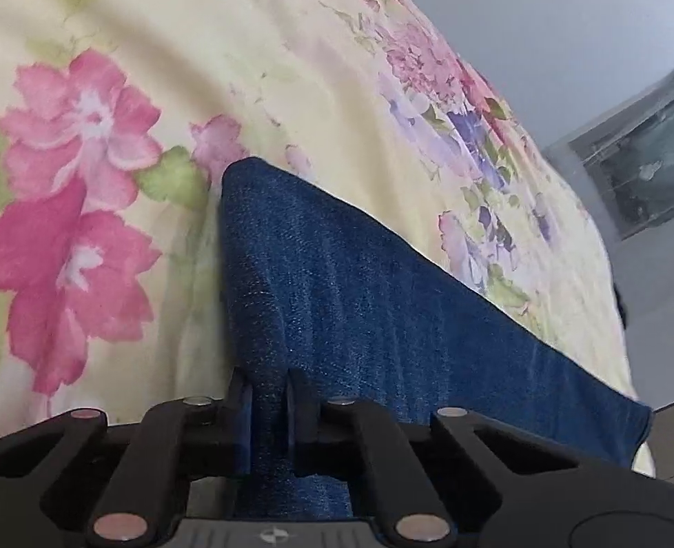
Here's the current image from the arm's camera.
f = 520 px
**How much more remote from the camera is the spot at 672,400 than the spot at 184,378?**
Roughly 246.5 cm farther from the camera.

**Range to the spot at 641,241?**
The camera is 253.5 cm from the spot at 641,241.

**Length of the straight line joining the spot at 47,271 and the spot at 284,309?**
About 7.6 cm, straight-line.

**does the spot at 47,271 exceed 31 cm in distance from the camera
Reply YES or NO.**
NO

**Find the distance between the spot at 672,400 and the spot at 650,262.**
Around 86.2 cm, point to point.

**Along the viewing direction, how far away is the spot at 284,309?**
I'd say 16.9 cm.

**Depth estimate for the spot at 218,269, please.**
It's 18.6 cm away.

